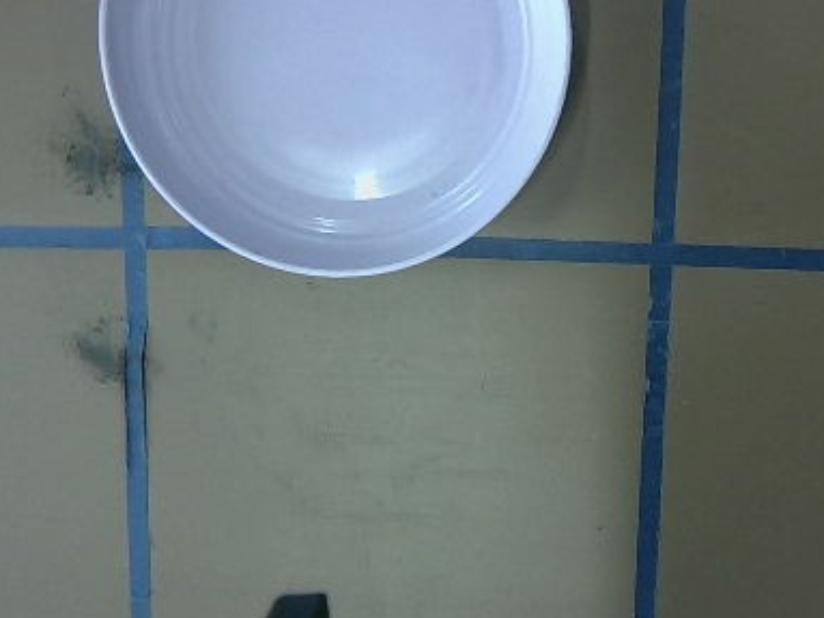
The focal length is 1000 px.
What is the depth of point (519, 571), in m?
0.465
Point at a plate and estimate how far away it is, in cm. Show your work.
Position in the image: (336, 37)
Edges: (100, 33), (569, 33)
Apparent size = 569 - 100 = 469 px
True size ≈ 19.7 cm
Depth = focal length * true size / apparent size = 1000 * 19.7 / 469 = 42.0 cm
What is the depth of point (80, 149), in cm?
44.9
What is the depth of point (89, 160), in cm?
44.9
